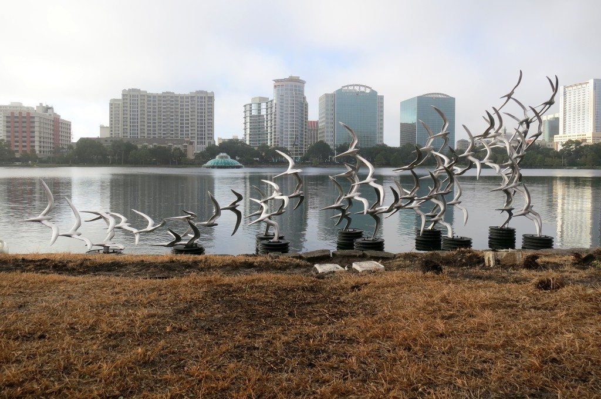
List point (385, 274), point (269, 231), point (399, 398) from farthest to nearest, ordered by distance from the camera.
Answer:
point (269, 231), point (385, 274), point (399, 398)

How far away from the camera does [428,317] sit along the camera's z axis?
14.6ft

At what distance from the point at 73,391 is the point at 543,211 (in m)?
21.7

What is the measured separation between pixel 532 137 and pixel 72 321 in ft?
41.4

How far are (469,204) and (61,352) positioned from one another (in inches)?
916

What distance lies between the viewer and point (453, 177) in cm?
1205

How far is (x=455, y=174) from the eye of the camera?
508 inches

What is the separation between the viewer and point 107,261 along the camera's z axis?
8.11m

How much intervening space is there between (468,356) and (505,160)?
59.5m

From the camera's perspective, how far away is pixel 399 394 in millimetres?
3006

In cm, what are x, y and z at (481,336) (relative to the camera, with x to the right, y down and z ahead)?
(152, 115, 396)

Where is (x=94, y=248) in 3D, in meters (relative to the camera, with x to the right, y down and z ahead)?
(-5.42, 1.30, 12.41)

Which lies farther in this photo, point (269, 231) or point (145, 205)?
point (145, 205)

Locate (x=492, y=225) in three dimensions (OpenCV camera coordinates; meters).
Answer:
(6.96, 0.94, 17.11)

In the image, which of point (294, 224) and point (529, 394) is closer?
point (529, 394)

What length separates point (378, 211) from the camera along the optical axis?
473 inches

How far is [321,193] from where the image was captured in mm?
30031

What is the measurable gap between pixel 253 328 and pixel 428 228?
368 inches

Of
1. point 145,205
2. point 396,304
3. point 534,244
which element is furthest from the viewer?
point 145,205

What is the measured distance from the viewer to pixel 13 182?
1519 inches

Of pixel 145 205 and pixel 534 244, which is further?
pixel 145 205

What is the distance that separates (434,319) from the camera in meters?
4.40

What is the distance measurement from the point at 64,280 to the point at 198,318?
102 inches
